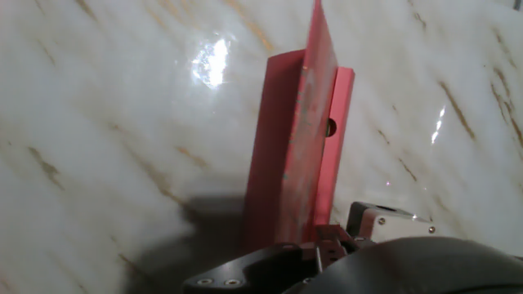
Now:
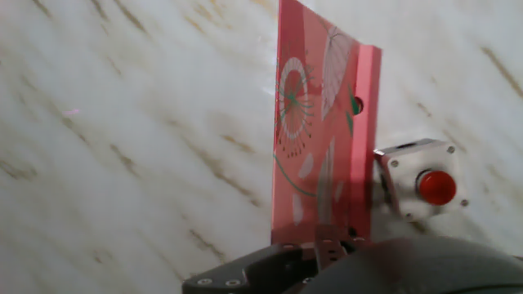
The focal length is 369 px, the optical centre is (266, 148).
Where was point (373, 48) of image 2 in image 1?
[350, 71]
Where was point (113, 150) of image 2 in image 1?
[31, 153]
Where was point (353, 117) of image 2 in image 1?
[325, 138]
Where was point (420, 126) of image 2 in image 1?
[380, 154]
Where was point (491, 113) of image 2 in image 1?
[442, 148]
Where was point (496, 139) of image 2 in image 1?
[444, 172]
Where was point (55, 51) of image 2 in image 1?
out of view
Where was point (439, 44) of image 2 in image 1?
[402, 76]
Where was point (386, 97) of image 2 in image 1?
[351, 122]
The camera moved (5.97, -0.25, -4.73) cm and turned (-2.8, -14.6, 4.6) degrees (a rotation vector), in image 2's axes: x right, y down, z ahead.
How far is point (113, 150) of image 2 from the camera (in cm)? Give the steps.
In image 1: (31, 153)
Lens distortion: small
Without the rotation = (31, 153) rotated by (2.8, 14.6, -4.6) degrees = (147, 149)
Shift in x = 147 - 113 = 34 px
Pixels from centre = 147 - 266 = -119 px
Depth = (focal length * move right - pixels from centre * move ahead) / shift = (369 * 5.97 - (-119) * (-4.73)) / 34 = (2202.93 - 562.87) / 34 = 1640.06 / 34 = 48.2 cm
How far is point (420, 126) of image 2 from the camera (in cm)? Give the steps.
In image 1: (380, 154)
Lens distortion: small
Without the rotation = (380, 154) rotated by (2.8, 14.6, -4.6) degrees = (494, 121)
Shift in x = 494 - 420 = 74 px
Pixels from centre = 494 - 266 = 228 px
Depth = (focal length * move right - pixels from centre * move ahead) / shift = (369 * 5.97 - 228 * (-4.73)) / 74 = (2202.93 - (-1078.44)) / 74 = 3281.37 / 74 = 44.3 cm
